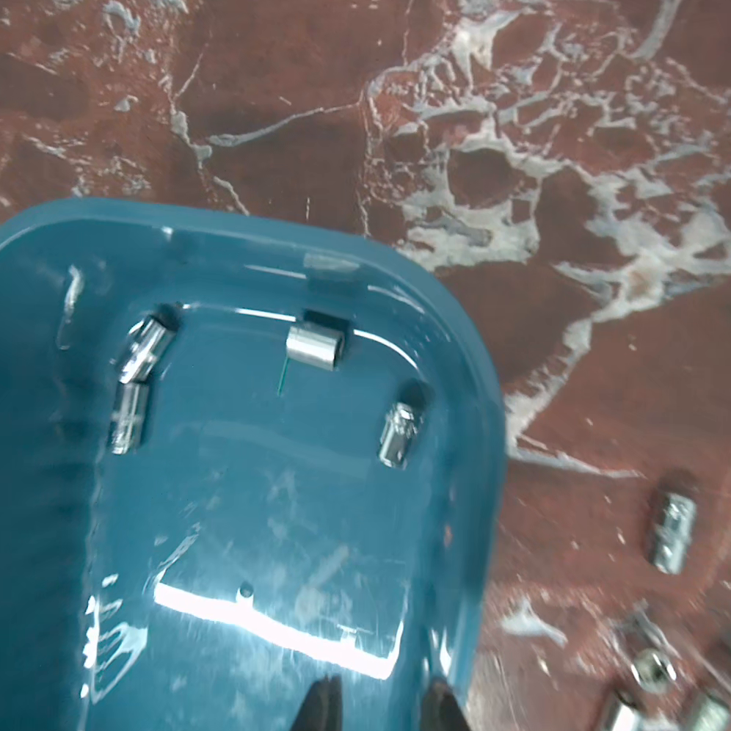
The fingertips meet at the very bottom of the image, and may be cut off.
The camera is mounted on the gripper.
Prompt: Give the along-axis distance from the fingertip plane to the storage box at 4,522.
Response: Roughly 7.4 cm.

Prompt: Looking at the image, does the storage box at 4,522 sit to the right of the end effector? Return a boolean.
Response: False

